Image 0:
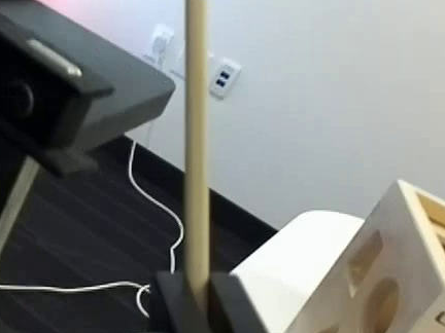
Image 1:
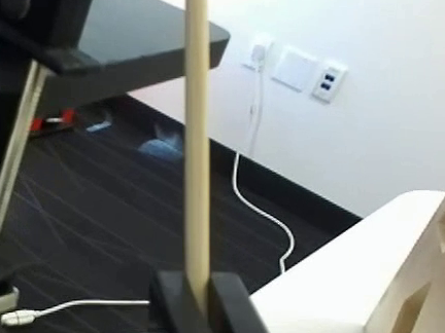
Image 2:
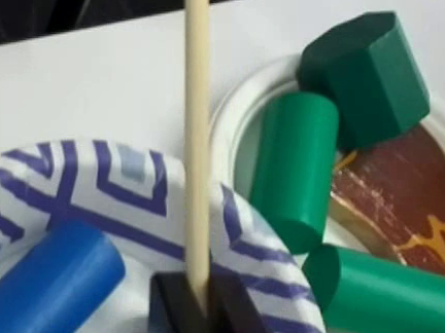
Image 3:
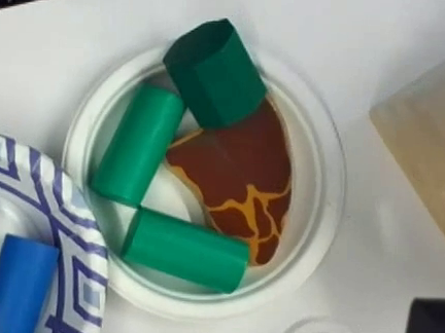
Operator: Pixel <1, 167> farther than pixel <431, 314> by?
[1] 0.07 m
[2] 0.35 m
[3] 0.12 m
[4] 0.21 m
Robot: [4] 0.21 m
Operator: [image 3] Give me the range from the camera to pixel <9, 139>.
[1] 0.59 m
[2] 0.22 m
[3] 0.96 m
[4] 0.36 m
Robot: [4] 0.36 m
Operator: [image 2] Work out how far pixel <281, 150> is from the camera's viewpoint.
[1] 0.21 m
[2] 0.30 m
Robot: [2] 0.30 m
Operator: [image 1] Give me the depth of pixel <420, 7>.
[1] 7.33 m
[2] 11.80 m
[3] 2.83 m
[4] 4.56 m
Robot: [3] 2.83 m
